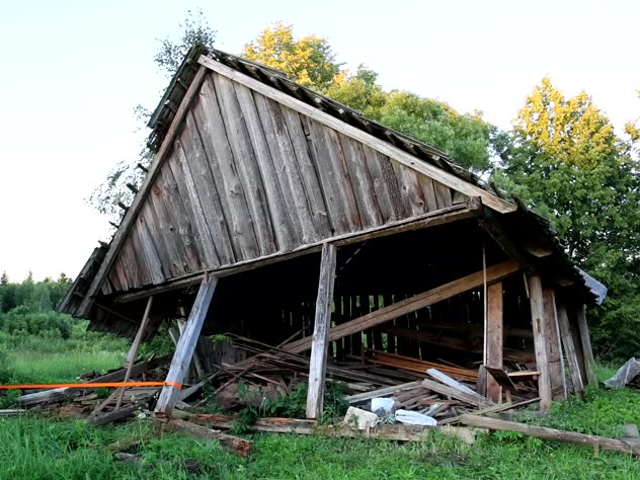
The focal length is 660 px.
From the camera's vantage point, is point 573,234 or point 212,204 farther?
point 573,234

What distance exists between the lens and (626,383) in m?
14.4

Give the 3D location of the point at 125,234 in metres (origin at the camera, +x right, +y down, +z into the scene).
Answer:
(-3.19, -0.09, 10.73)

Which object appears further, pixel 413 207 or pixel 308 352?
pixel 308 352

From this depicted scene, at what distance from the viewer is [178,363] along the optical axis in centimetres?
907

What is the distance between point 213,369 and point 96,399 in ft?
6.73

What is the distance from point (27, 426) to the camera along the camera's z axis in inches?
286

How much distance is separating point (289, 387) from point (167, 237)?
3077 millimetres

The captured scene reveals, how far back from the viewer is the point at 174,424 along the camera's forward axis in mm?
7959

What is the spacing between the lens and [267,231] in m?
9.39

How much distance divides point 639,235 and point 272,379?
88.4 feet

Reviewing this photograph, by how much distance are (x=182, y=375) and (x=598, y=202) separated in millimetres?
27256

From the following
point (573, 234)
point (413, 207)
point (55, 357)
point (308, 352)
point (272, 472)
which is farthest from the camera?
point (573, 234)

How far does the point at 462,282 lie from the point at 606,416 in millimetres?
2556

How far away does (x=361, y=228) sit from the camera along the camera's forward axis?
8.52 m

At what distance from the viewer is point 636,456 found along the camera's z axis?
614 centimetres

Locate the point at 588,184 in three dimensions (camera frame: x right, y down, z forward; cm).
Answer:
(1259, -259, 3106)

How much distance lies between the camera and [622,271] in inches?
1258

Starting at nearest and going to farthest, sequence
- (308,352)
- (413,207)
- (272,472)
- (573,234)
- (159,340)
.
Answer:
(272,472)
(413,207)
(308,352)
(159,340)
(573,234)

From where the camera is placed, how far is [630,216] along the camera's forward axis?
1239 inches

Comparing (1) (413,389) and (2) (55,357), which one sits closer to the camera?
(1) (413,389)

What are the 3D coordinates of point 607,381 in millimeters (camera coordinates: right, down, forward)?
(6705, 3300, 15505)

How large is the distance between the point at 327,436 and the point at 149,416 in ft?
8.81
